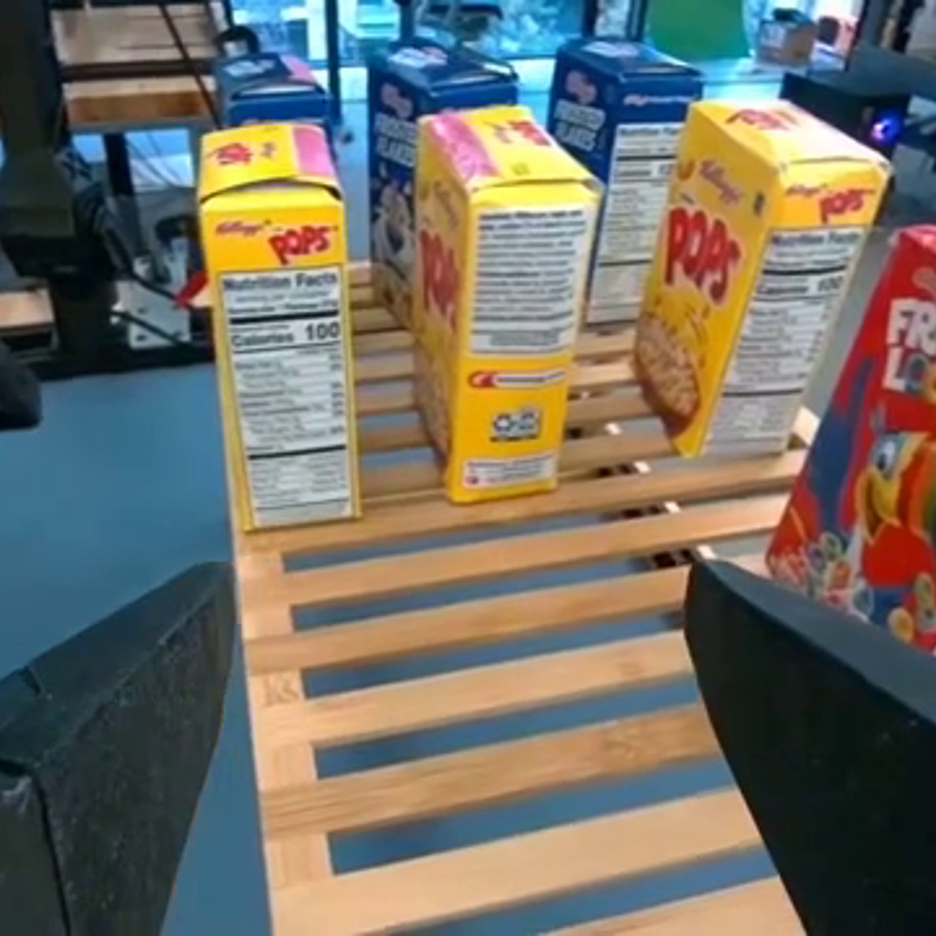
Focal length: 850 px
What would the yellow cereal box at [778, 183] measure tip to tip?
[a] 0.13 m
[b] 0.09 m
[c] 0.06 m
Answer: a
